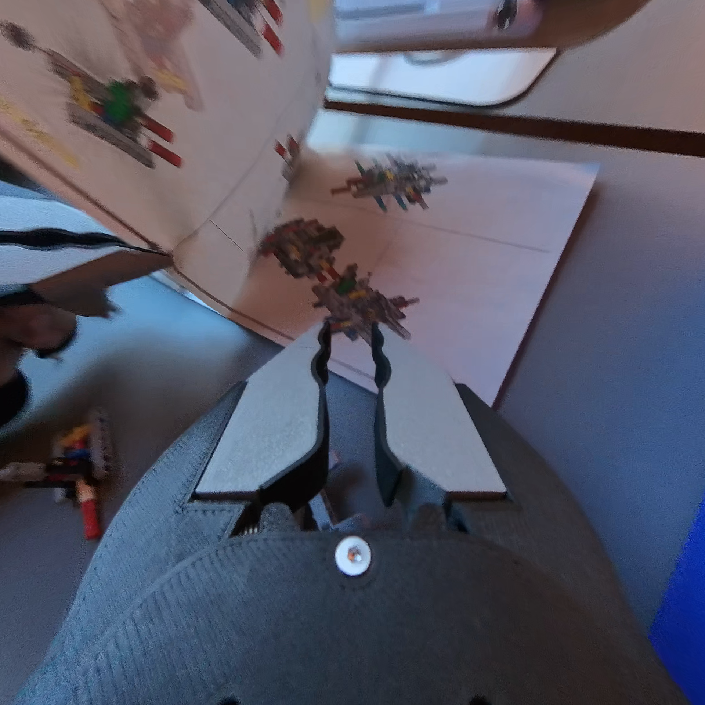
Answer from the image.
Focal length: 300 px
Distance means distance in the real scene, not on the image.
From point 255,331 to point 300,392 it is 145 millimetres.
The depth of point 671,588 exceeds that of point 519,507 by 56 millimetres.
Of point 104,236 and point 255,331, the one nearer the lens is point 104,236.
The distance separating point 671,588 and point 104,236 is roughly 312 millimetres.
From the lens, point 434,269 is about 198 millimetres away.
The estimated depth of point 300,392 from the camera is 91 millimetres.
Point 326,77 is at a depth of 213 millimetres.
